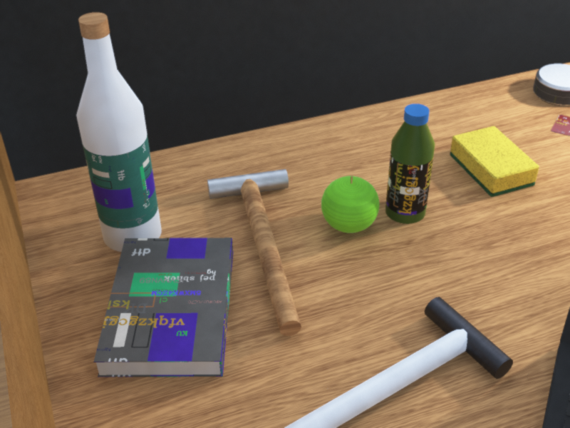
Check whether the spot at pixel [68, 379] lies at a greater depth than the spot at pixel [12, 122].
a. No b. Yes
a

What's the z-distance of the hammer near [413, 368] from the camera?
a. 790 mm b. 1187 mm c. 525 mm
a

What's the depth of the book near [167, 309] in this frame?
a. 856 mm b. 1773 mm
a

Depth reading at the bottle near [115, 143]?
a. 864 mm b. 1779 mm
a

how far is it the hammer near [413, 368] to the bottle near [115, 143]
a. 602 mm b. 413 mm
b

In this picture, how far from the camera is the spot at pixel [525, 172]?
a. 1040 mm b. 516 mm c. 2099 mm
a

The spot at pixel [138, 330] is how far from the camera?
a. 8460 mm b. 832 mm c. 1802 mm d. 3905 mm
b

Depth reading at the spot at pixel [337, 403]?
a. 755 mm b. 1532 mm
a

